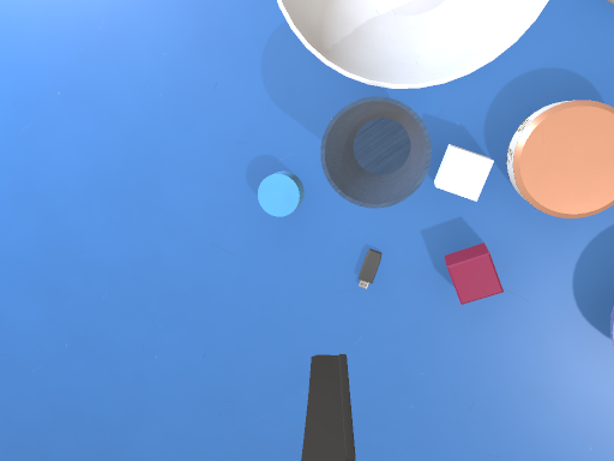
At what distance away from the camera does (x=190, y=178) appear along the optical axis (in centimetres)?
45.8

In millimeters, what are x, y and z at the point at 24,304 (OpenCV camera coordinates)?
(-299, 78, 529)

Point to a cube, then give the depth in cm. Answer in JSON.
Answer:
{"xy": [463, 172], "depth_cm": 37.7}

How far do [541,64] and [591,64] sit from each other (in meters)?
0.04

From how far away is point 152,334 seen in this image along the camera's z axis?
50.4 cm

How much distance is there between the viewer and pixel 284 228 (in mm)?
451

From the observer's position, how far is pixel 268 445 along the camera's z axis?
0.51m

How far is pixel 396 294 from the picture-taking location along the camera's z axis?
44.3cm

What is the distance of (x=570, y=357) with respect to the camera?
1.393 ft

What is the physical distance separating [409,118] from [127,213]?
0.28 m

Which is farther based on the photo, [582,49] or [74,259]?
[74,259]

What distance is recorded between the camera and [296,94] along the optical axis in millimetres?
422

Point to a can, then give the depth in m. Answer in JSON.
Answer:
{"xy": [565, 159], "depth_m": 0.359}

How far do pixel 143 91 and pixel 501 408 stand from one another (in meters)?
0.43

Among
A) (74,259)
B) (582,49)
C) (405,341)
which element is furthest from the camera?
(74,259)

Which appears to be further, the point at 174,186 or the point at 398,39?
the point at 174,186

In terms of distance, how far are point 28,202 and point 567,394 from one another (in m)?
0.54

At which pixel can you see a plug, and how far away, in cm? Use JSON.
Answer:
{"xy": [369, 268], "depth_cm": 43.5}

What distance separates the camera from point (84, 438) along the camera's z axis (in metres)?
0.55

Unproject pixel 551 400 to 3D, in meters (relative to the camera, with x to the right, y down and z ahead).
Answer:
(0.213, 0.148, 0.436)

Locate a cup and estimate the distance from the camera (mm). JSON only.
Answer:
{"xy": [375, 151], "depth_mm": 415}

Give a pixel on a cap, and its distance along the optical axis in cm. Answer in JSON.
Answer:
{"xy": [281, 193], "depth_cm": 42.3}
